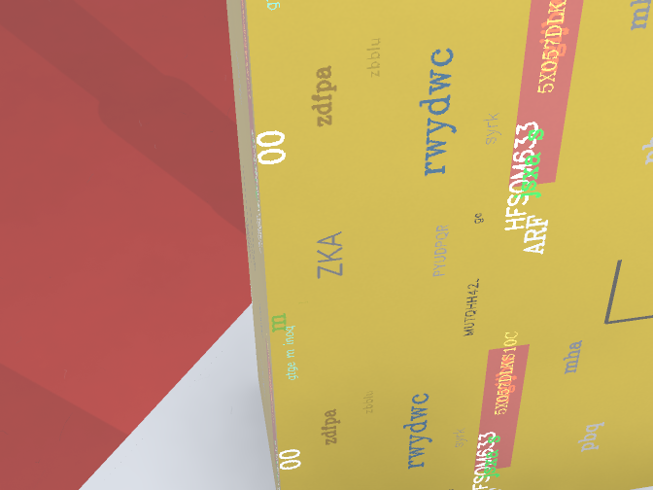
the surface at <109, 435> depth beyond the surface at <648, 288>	649 millimeters
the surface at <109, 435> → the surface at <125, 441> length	586 millimeters
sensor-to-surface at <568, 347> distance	303 millimeters
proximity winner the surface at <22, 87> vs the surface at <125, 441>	the surface at <125, 441>
